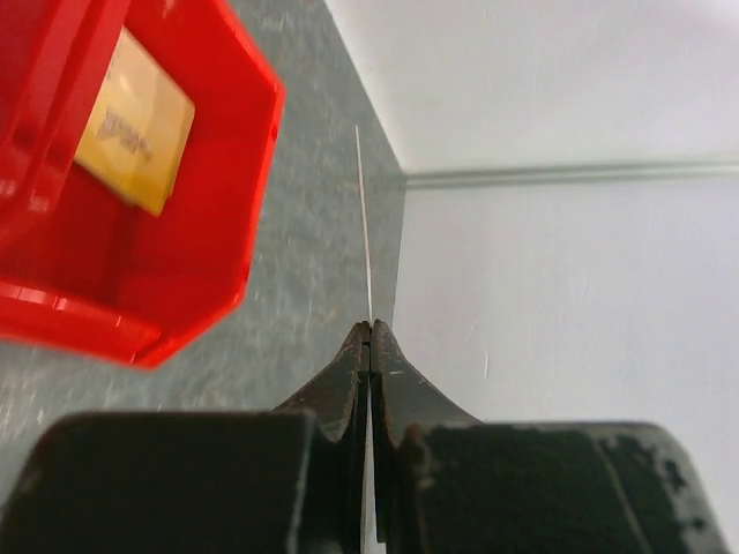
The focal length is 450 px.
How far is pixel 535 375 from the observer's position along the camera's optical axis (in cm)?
74.4

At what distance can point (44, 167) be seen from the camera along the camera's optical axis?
13.7 centimetres

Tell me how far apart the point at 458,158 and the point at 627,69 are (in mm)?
312

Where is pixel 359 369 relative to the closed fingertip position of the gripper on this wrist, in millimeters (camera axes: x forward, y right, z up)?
(-45, -2, -1)

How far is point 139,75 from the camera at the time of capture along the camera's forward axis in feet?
0.775

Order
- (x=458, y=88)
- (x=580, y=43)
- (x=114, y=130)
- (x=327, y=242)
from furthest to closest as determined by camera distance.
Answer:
(x=458, y=88) > (x=580, y=43) > (x=327, y=242) > (x=114, y=130)

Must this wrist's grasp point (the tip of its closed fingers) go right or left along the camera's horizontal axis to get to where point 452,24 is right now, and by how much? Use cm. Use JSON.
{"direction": "right", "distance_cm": 9.7}

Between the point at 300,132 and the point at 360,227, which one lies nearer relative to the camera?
the point at 300,132

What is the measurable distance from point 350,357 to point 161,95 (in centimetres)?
21.7

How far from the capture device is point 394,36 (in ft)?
1.937

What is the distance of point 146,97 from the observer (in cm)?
24.0

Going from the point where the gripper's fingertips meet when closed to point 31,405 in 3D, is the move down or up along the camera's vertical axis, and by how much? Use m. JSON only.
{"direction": "down", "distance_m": 0.041}

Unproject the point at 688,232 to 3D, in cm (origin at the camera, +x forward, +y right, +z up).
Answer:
(74.3, 51.8, 7.6)

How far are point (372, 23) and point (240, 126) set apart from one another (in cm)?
39.0

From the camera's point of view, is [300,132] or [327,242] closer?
[300,132]

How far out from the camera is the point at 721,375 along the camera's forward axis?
2.185 feet

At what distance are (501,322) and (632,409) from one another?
0.773ft

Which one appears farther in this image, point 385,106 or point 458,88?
point 385,106

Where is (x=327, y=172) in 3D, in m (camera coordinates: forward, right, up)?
(0.530, -0.057, 0.124)

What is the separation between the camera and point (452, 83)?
664 millimetres

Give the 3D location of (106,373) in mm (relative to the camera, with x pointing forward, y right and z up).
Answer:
(251, -151, -53)

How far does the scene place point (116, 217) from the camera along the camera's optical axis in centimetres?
25.1

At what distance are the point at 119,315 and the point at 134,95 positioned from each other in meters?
0.116

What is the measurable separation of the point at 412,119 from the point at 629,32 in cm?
32.3

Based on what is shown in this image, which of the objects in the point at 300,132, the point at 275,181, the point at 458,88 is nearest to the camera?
the point at 275,181

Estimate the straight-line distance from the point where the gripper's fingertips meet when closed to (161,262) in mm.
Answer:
160

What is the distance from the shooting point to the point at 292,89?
44.9 centimetres
